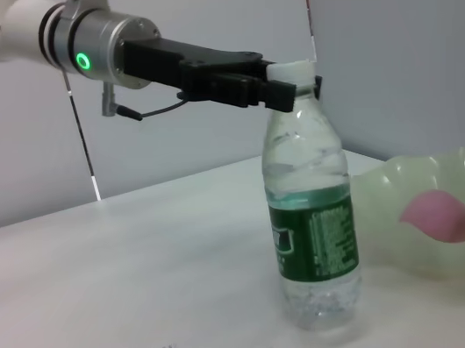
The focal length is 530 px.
Prompt: Quick question, how long is the bottle located at (304, 160)?
Response: 20.1 cm.

Prompt: the bottle located at (304, 160), width
Response: 5.8 cm.

